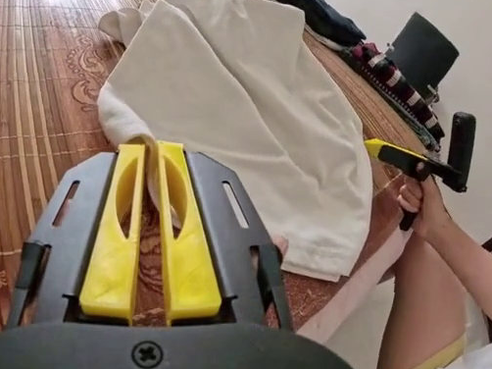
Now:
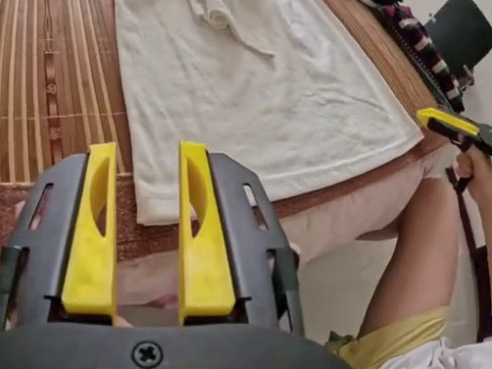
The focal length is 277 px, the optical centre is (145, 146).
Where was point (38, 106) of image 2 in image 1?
out of view
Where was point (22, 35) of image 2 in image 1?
out of view
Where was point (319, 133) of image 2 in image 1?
[321, 215]
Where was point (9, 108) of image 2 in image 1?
out of view
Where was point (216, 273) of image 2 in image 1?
moved
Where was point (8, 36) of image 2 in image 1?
out of view
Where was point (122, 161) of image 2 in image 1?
hidden
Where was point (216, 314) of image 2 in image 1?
on the gripper
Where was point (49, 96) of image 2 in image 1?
out of view
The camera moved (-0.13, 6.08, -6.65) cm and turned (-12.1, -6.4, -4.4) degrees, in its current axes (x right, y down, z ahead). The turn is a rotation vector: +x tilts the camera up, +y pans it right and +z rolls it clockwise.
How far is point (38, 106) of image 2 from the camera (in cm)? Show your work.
Same point in image 1: out of view, so can't triangulate
Depth by eye ≈ 26.8 cm
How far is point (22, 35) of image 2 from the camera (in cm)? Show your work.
Same point in image 1: out of view, so can't triangulate
Depth by eye ≈ 30.3 cm
